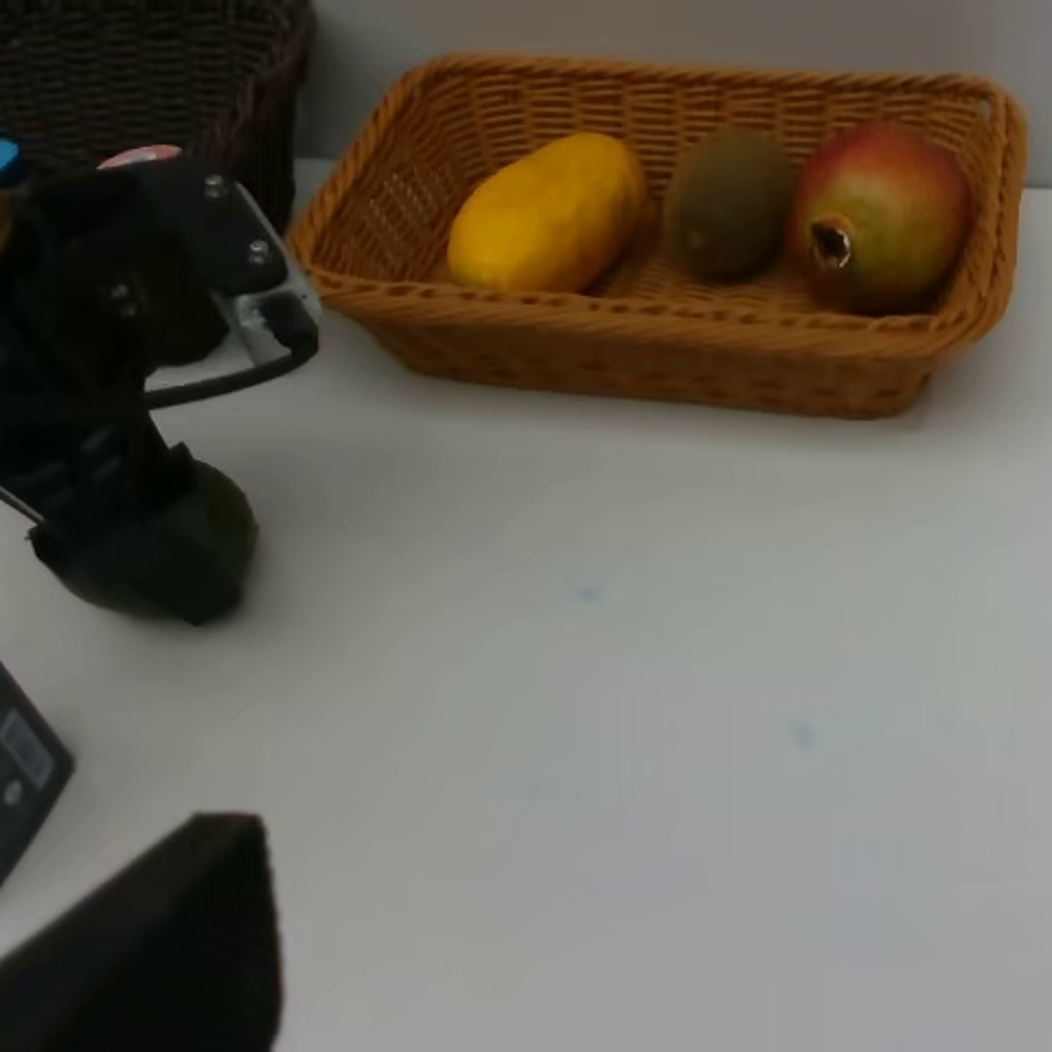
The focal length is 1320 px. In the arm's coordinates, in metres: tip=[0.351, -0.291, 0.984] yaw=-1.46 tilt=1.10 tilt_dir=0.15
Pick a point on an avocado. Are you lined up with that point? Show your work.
Avocado: at (224, 522)
Going straight down, the gripper lands: below the image
Offset right in the image ~ -0.197 m
Offset up in the image ~ 0.270 m
Image right, in the arm's axes = (cos(yaw), sin(yaw)) = (cos(-1.46), sin(-1.46)) = (0.111, -0.994)
Image up, in the arm's axes = (-sin(yaw), cos(yaw)) = (0.994, 0.111)
Move = offset right * image right + offset up * image up = -0.197 * (0.111, -0.994) + 0.270 * (0.994, 0.111) = (0.247, 0.226) m
Goal = tip + move = (0.351, -0.291) + (0.247, 0.226) = (0.598, -0.065) m
Distance to move = sqrt(0.247**2 + 0.226**2) = 0.335 m
Lined up (within 0.02 m)? 0.335 >= 0.02, so no
